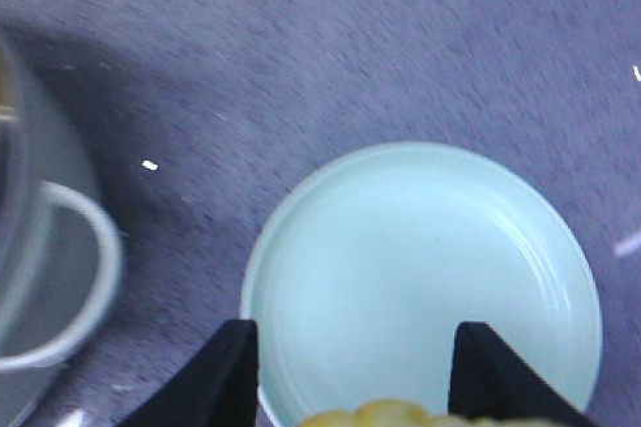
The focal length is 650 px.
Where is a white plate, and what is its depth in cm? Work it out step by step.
Location: (404, 240)
Edges: (243, 295), (588, 268)
Apparent size = sqrt((588 - 243)**2 + (295 - 268)**2) = 346 px
Actual size ~ 19.8 cm
Distance from the camera = focal length * actual size / apparent size = 650 * 19.8 / 346 = 37.2 cm
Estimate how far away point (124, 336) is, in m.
0.361
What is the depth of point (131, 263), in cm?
37.4
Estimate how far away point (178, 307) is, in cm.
36.9
